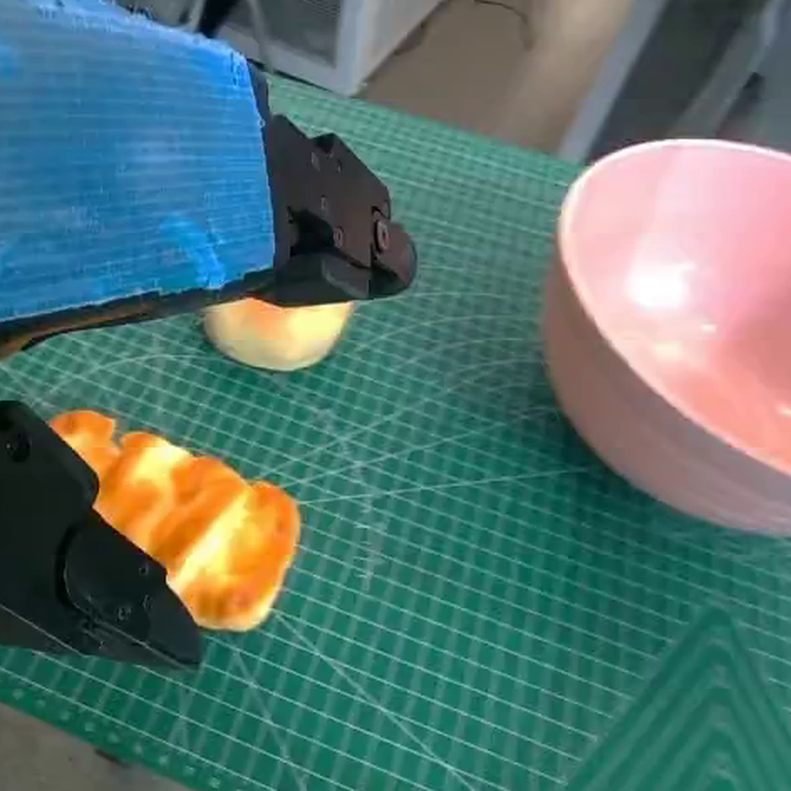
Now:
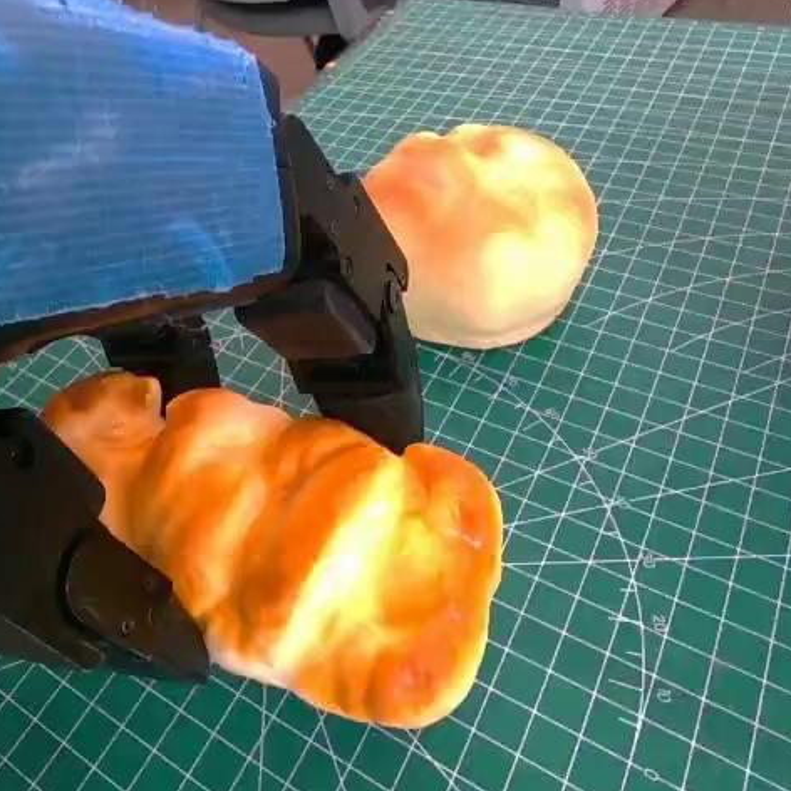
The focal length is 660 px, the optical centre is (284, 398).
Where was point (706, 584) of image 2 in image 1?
[403, 503]
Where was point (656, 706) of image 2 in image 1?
[376, 566]
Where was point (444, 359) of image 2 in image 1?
[264, 377]
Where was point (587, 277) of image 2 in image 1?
[349, 320]
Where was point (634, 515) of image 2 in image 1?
[370, 469]
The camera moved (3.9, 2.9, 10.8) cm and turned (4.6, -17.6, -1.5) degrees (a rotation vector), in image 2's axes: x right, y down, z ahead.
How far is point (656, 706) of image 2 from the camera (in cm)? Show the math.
Match in image 1: (376, 566)
Lens distortion: small
With the camera's turn undone = (376, 566) rotated by (-4.6, 17.6, 1.5) degrees = (599, 649)
Shift in x = 599 - 656 = -57 px
Pixels from centre = 599 - 284 = 315 px
Depth = (focal length · move right - pixels from centre · move ahead) / shift = (660 · 3.9 - 315 · 10.8) / (-57) = (2574 - 3402) / (-57) = -828 / (-57) = 14.5 cm
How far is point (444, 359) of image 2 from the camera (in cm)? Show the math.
Match in image 1: (264, 377)
Lens distortion: small
With the camera's turn undone = (264, 377) rotated by (-4.6, 17.6, 1.5) degrees = (472, 433)
Shift in y = 433 - 359 = 74 px
Pixels from centre = 433 - 398 = 35 px
Depth = (focal length · move down - pixels from centre · move ahead) / shift = (660 · 2.9 - 35 · 10.8) / 74 = (1914 - 378) / 74 = 1536 / 74 = 20.8 cm
